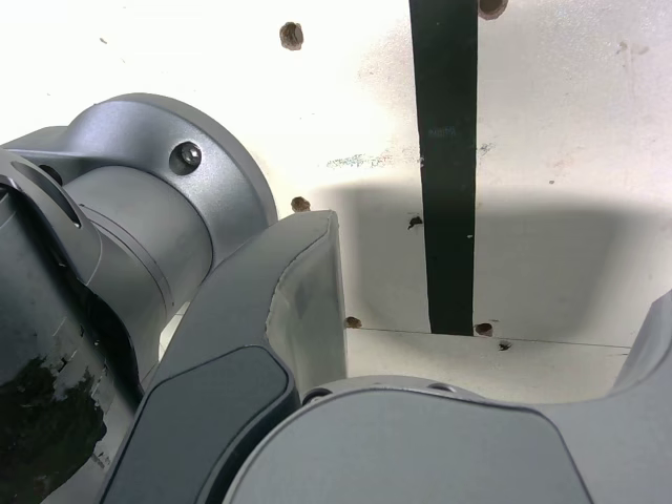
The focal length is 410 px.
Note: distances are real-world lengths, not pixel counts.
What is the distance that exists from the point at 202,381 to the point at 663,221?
16.2cm

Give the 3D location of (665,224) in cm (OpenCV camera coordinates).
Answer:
(11.9, -1.0, 14.5)

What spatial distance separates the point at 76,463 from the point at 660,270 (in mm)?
209

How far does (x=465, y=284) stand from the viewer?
0.594ft

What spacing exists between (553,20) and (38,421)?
0.180 meters

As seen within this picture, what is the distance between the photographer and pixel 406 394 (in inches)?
2.38

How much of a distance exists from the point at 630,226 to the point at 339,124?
0.113m

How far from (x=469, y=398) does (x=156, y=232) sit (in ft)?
0.407

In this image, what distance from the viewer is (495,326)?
191mm

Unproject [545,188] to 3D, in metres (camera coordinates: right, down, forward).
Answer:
(0.077, -0.023, 0.148)

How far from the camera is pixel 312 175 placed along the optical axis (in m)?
0.169

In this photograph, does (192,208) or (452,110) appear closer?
(452,110)

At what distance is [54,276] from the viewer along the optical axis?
109mm

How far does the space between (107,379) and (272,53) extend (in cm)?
12.2

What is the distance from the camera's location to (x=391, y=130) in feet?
0.493

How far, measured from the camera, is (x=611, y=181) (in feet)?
0.462

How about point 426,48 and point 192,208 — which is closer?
point 426,48

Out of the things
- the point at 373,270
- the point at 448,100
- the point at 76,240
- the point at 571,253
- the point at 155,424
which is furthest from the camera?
the point at 373,270

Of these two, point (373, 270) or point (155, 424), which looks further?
point (373, 270)

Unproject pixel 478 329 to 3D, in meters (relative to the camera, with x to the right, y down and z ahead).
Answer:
(0.069, 0.036, 0.194)

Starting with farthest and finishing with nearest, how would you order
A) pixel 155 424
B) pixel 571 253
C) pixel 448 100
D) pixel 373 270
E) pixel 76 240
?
pixel 373 270 → pixel 571 253 → pixel 448 100 → pixel 76 240 → pixel 155 424

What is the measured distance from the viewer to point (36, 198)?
10.2cm

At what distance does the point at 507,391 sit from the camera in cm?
21.4
